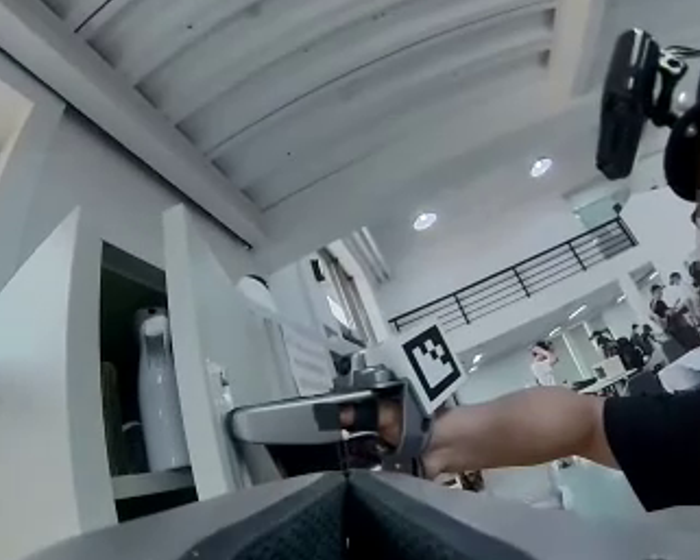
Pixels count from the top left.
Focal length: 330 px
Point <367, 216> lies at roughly 1.793 meters from the camera.
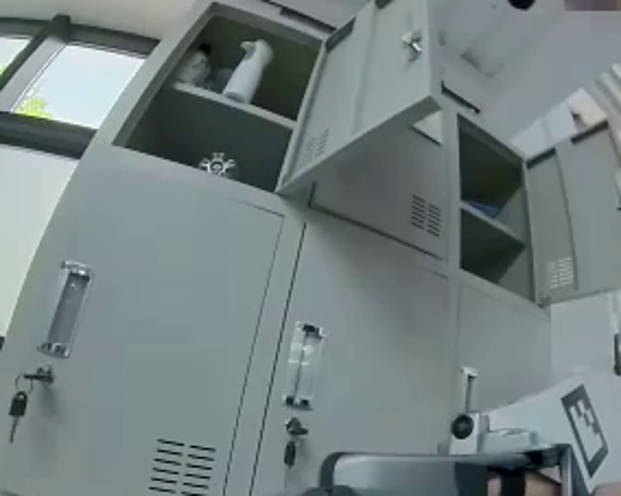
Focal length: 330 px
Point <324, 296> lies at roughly 0.457 meters from the camera.
